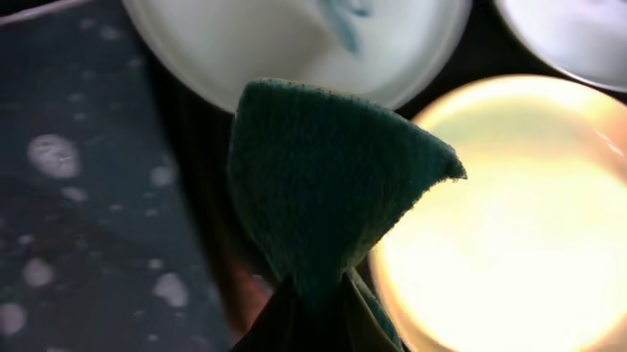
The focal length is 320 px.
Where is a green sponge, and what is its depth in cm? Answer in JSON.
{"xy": [334, 166], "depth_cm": 8.6}
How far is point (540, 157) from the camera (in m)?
0.19
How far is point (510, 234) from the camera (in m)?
0.19
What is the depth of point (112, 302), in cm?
18.9
